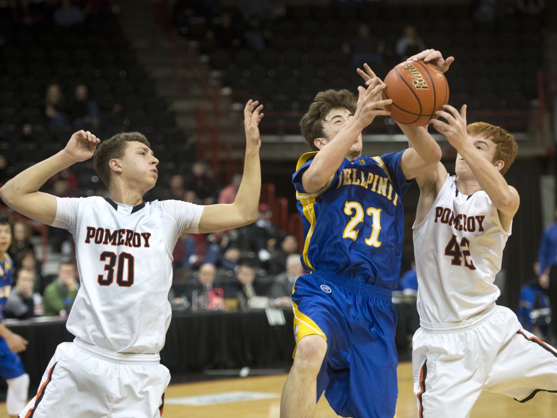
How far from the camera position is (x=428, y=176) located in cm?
453

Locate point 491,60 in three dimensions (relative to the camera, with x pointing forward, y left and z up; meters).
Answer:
(18.19, -4.78, 3.33)

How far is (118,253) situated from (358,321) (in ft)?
4.10

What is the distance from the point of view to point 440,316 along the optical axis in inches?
173

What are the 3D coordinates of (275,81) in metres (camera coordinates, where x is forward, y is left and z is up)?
(17.53, 0.07, 2.76)

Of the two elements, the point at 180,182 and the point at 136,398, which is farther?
the point at 180,182

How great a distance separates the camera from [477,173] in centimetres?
406

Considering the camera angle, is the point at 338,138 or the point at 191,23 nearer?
the point at 338,138

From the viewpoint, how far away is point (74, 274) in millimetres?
10919

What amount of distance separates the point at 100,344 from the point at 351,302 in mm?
1272

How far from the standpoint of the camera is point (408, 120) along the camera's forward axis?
4046mm

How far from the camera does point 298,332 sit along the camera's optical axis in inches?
158

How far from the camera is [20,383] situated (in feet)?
21.3

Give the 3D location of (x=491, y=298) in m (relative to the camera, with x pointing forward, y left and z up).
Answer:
(4.43, -1.17, -0.49)

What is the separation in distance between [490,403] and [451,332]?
4191 mm

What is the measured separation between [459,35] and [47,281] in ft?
37.9

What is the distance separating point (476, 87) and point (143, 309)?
14.8 m

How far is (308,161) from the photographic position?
14.3ft

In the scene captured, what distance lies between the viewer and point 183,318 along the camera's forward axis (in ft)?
33.3

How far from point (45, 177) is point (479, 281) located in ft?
7.66

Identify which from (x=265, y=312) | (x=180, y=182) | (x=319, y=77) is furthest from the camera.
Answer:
(x=319, y=77)

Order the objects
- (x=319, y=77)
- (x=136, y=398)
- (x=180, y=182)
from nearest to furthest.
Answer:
1. (x=136, y=398)
2. (x=180, y=182)
3. (x=319, y=77)

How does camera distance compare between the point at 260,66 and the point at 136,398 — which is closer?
the point at 136,398
